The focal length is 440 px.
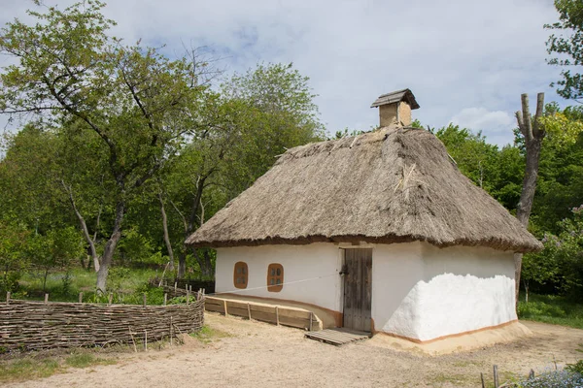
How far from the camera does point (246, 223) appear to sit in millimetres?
13859

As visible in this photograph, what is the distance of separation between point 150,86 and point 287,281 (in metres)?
7.06

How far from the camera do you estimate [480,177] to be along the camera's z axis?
2786 centimetres

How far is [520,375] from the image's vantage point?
25.3 ft

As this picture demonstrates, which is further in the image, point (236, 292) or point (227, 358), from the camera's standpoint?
point (236, 292)

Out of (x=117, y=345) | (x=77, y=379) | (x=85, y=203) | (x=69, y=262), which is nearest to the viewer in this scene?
(x=77, y=379)

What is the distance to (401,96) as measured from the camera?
15031 mm

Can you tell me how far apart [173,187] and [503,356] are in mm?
19998

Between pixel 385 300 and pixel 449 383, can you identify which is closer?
pixel 449 383

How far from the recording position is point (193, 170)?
2086 centimetres

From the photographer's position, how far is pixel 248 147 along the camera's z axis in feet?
68.6

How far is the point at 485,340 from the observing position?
1073cm

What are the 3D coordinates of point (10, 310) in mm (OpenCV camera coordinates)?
(-4729, 1969, 7398)

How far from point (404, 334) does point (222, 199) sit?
20711mm

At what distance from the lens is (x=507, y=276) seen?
42.5 ft

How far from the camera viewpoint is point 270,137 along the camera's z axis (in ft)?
73.1

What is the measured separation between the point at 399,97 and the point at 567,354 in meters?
9.00

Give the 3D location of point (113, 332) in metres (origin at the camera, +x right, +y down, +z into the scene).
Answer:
(-3.39, 2.63, 8.37)

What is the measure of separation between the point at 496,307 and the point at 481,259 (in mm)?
1498

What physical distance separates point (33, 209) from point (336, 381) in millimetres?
24474

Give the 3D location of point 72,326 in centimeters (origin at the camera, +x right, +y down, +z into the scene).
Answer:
(-396, 240, 795)

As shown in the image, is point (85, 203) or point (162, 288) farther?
point (85, 203)

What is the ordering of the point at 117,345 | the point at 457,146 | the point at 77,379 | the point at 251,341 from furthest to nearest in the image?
the point at 457,146
the point at 251,341
the point at 117,345
the point at 77,379
